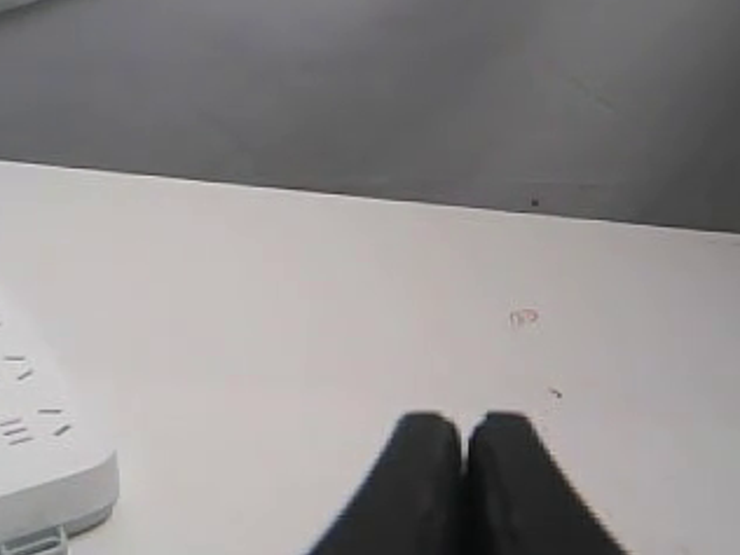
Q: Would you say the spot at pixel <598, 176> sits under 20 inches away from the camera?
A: no
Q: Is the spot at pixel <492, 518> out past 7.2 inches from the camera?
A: no
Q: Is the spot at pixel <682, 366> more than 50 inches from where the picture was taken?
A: no
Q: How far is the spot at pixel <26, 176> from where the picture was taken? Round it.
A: The distance between the lens and the spot at pixel <26, 176> is 28 inches.
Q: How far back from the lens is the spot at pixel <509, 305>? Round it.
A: From where the picture was taken, the spot at pixel <509, 305> is about 24 inches away.
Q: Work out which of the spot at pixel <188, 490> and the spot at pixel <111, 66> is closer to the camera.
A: Between the spot at pixel <188, 490> and the spot at pixel <111, 66>, the one that comes first in depth is the spot at pixel <188, 490>.
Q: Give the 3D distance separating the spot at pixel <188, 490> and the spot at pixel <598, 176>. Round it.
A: In the real scene, the spot at pixel <188, 490> and the spot at pixel <598, 176> are separated by 25 inches, point to point.
